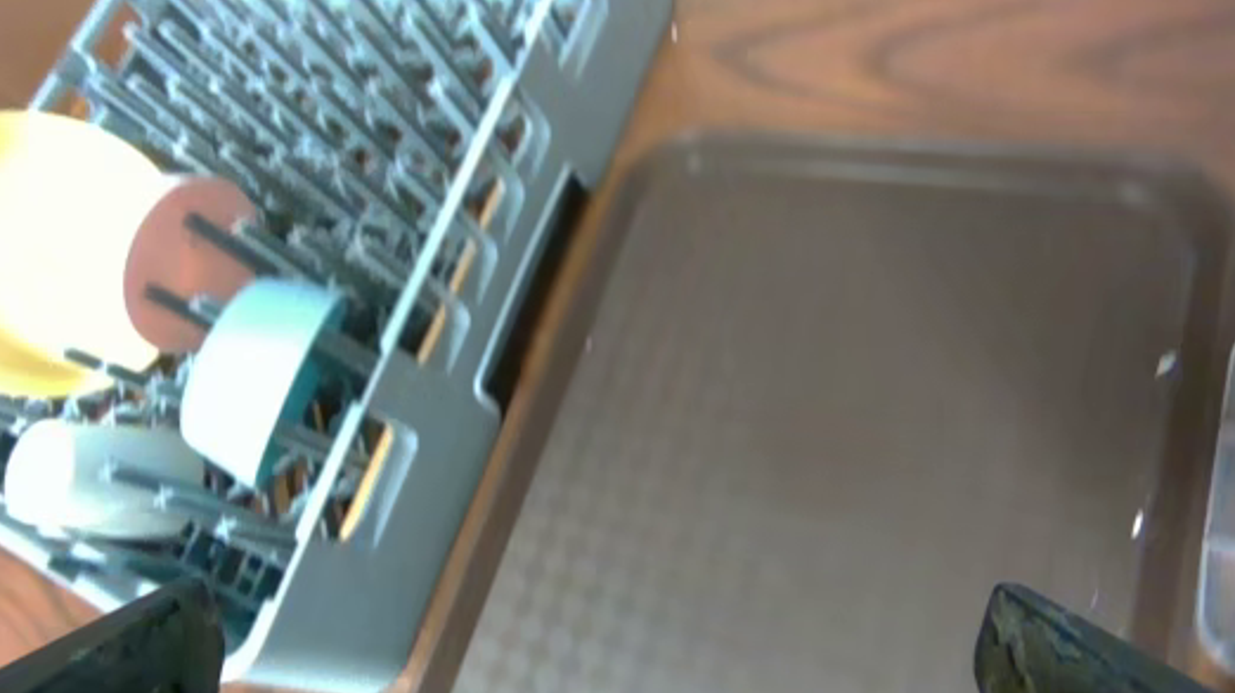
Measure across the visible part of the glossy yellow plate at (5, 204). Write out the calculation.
Real span ~ 18.0 cm
Edge pixels: (1, 393), (13, 112)
Span in the image = sqrt((13 - 1)**2 + (393 - 112)**2) = 281 px
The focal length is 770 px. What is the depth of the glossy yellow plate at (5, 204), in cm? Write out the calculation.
Distance = focal length * real span / span in the image = 770 * 18.0 / 281 = 49.3 cm
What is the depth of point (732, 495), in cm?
36.8
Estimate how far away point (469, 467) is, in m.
0.422
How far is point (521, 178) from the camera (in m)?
0.424
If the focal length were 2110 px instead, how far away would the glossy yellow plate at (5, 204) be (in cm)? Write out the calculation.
Distance = focal length * real span / span in the image = 2110 * 18.0 / 281 = 135.2 cm
